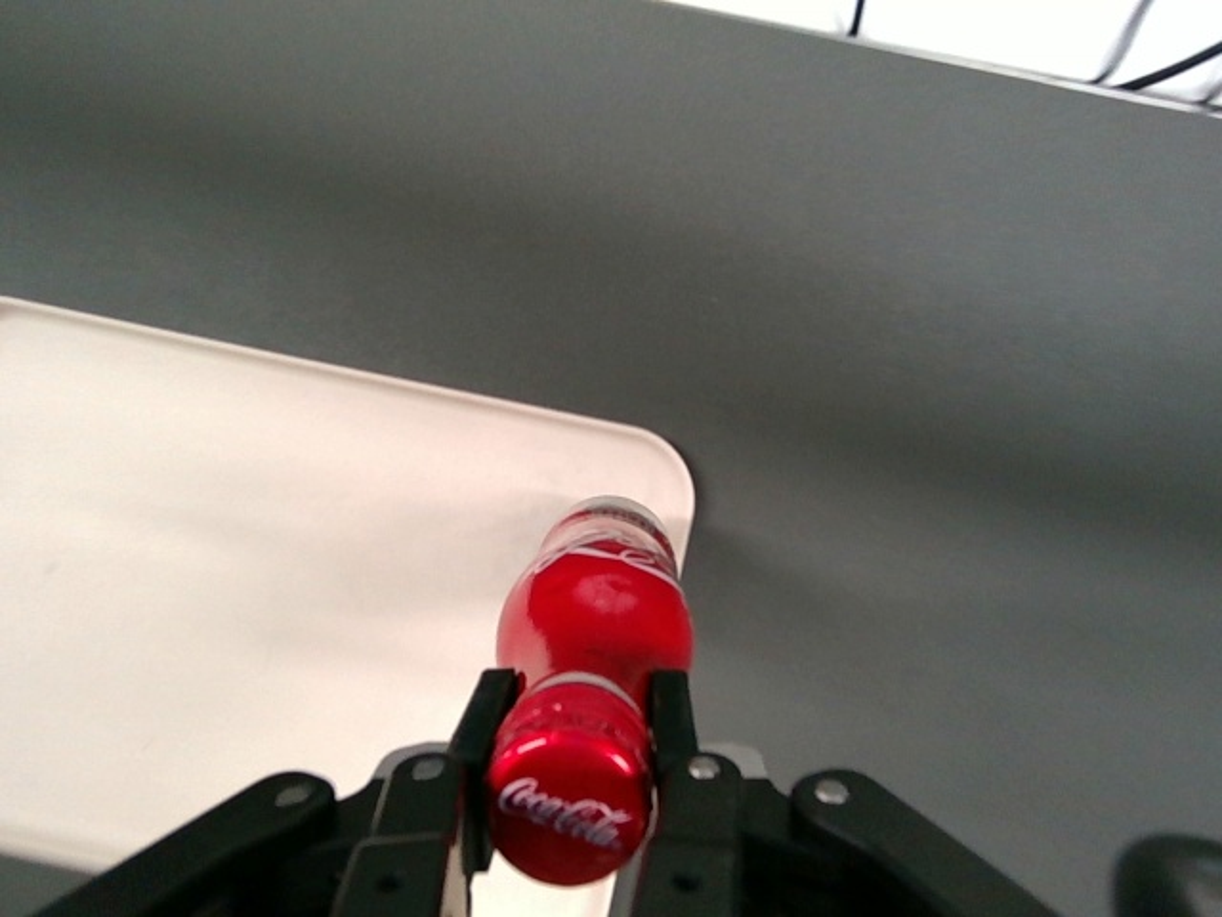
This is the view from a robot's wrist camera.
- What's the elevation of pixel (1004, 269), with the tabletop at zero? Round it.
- ~0cm
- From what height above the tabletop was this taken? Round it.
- ~35cm
